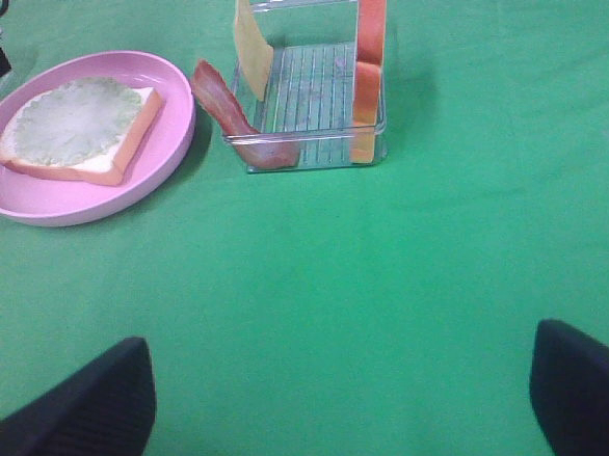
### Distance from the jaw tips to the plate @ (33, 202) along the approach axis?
32.8 centimetres

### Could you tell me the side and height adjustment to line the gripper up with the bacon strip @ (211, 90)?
8.6 centimetres left, 3.0 centimetres up

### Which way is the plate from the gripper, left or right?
Left

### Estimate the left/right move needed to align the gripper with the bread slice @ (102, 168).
18.4 centimetres left

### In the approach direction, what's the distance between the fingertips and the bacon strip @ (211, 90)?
31.1 centimetres

